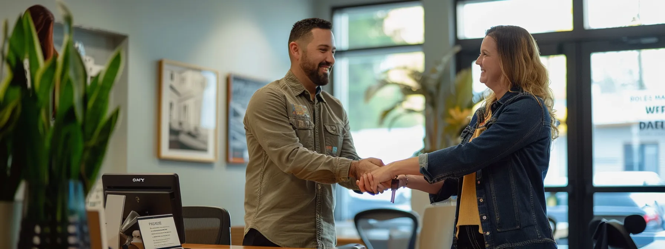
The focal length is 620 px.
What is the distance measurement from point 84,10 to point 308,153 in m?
2.68

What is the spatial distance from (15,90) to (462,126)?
5.02m

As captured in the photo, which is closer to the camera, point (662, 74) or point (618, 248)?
point (618, 248)

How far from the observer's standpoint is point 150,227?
199 cm

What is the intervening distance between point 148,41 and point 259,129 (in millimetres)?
2695

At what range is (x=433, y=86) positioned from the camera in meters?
5.97

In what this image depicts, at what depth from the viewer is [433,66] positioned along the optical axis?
20.0 feet

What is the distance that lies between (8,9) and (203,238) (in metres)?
2.18

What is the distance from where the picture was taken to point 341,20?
282 inches

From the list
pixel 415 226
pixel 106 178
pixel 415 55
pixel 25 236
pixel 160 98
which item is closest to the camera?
pixel 25 236

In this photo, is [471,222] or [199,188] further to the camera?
[199,188]

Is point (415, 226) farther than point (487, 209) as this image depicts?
Yes

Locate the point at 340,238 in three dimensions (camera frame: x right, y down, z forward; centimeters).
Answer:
(6, 84, 459)

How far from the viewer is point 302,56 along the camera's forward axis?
8.63 ft

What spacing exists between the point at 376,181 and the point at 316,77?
55 cm

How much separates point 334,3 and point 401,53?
0.99 m

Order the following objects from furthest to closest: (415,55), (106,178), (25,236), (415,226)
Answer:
1. (415,55)
2. (415,226)
3. (106,178)
4. (25,236)

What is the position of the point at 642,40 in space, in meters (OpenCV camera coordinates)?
(2.84, -0.77, 5.66)

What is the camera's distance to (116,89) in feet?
14.9

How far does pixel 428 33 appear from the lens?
20.7ft

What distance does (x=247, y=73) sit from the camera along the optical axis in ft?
19.2

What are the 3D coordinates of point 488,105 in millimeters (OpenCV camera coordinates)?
(521, -64, 2068)

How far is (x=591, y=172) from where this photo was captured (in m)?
5.70
